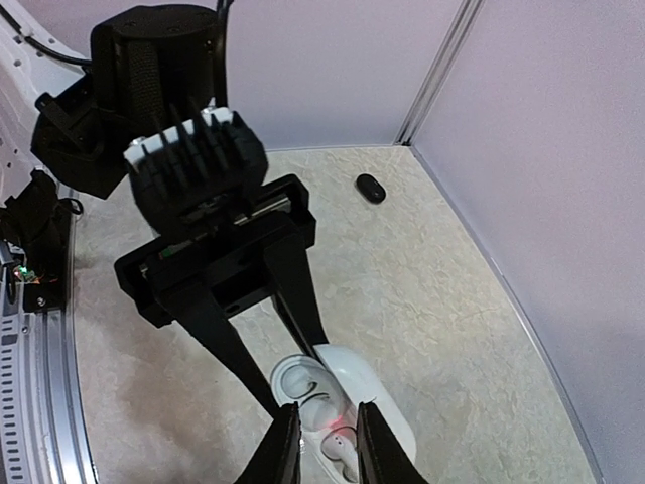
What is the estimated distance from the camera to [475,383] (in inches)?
18.18

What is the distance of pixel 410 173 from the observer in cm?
72.3

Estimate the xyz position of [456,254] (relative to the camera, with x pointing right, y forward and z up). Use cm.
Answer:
(24.7, 61.2, -2.7)

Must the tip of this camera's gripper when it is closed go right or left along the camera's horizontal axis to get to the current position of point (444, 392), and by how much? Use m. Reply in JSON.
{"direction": "right", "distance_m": 0.173}

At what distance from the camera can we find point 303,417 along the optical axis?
4.64 inches

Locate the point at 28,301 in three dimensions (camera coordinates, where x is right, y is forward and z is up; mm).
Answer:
(-400, 341, -83)

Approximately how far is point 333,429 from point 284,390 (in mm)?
24

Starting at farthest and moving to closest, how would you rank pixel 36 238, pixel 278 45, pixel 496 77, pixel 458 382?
1. pixel 496 77
2. pixel 278 45
3. pixel 458 382
4. pixel 36 238

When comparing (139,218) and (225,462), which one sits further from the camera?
(139,218)

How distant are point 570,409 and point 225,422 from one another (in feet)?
1.996

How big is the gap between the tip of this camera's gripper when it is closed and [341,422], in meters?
0.030

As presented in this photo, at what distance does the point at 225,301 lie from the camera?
0.594ft

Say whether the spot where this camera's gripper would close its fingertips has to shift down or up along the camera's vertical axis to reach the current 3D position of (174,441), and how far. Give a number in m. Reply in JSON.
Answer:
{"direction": "down", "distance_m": 0.178}

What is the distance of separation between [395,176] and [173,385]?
56.6cm

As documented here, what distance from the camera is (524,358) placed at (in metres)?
0.510

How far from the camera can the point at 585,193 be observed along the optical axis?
447 mm

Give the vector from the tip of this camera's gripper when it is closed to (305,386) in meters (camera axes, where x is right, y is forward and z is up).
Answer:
(-0.008, 0.031, -0.003)

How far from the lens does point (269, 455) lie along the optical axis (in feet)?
0.213

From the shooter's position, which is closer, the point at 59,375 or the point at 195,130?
the point at 195,130

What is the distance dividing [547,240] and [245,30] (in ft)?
2.072

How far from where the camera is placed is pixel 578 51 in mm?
390

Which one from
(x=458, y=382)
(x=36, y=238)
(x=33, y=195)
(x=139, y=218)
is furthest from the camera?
(x=139, y=218)

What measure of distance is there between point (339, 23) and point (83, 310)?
60.6 centimetres

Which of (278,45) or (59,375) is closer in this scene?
(59,375)

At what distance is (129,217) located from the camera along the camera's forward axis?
0.483 m

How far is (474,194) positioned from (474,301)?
0.245 m

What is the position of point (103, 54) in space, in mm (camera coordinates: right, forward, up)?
(-117, 138, 98)
